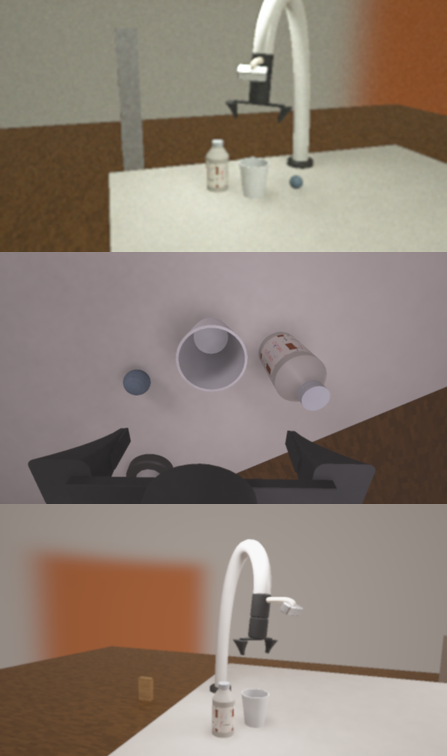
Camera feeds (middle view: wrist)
How far would I have to move to get from the spot at [261, 396] to the bottle at pixel [294, 370] in a straight line?
A: 14.9 cm B: 8.3 cm C: 4.6 cm
A: 14.9 cm
Could you estimate how far the spot at [129, 418] is from the camera?
A: 78.2 cm B: 39.8 cm C: 20.2 cm D: 153.9 cm
B: 39.8 cm
Estimate, in the real 3D scene, the distance from the ball at pixel [136, 382] to the cup at pixel [210, 356].
A: 6.7 cm B: 11.5 cm
B: 11.5 cm
10 cm — is the spot at [181, 263] closer than that to the camera?
A: Yes B: No
B: No
Depth of the cup at pixel [210, 356] from the viewer?
A: 53.1 cm B: 33.9 cm
B: 33.9 cm
